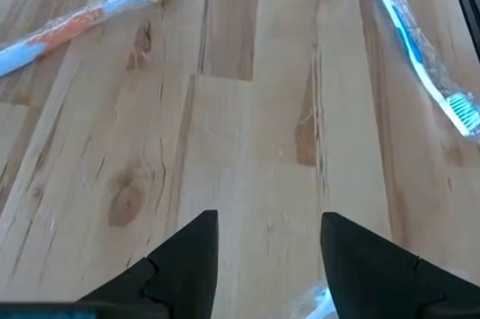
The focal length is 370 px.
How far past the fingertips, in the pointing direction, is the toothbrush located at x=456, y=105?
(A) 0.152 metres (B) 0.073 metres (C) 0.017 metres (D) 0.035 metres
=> A
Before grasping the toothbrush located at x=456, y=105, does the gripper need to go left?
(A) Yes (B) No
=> B
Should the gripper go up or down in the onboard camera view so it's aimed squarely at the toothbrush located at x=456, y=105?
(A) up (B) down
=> A
